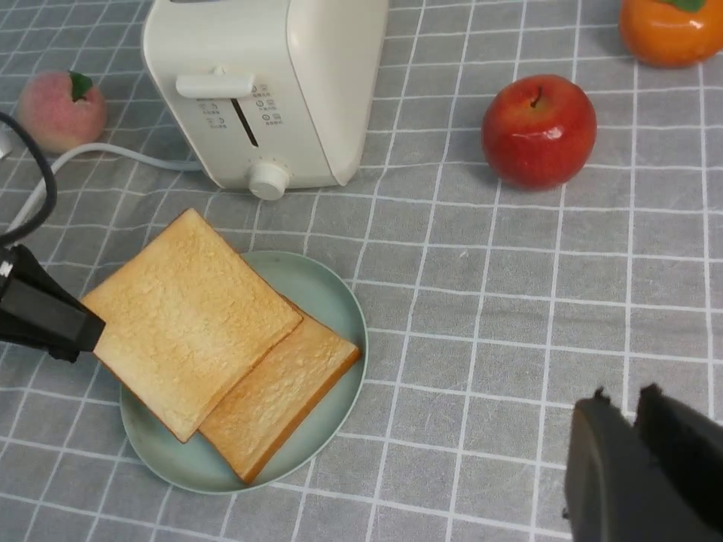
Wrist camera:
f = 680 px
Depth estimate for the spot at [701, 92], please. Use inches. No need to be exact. About 21 in
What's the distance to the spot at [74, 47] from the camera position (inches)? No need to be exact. About 31 in
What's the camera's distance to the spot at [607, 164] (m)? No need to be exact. About 0.53 m
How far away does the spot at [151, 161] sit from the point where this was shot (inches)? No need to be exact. About 25 in
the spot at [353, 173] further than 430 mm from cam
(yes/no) Yes
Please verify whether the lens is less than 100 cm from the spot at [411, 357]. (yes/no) Yes
